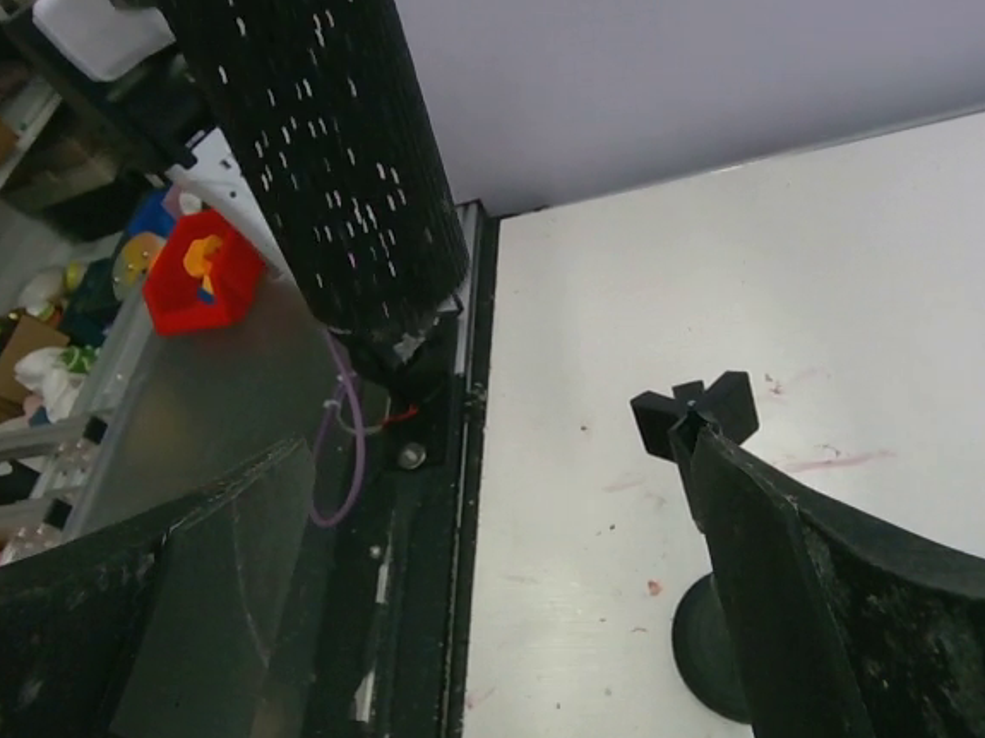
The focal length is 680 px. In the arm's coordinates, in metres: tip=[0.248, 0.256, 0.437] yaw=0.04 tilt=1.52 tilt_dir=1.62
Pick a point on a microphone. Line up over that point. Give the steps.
Microphone: pixel (715, 648)
Going straight down, the gripper lands at: (699, 733)
Gap right in the picture ≈ 0.020 m
Gap up in the picture ≈ 0.054 m
Picture right, in the arm's axes = (cos(yaw), sin(yaw)) = (cos(0.04), sin(0.04)) = (0.999, 0.040)
Picture up, in the arm's axes = (-sin(yaw), cos(yaw)) = (-0.040, 0.999)
Move = gap right × picture right + gap up × picture up = 0.020 × (0.999, 0.040) + 0.054 × (-0.040, 0.999) = (0.018, 0.055) m
New position = tip + move = (0.248, 0.256) + (0.018, 0.055) = (0.266, 0.311) m
Length of the move = √(0.018² + 0.055²) = 0.058 m
Lined up before the move (within 0.02 m)? 0.058 ≥ 0.02, so no
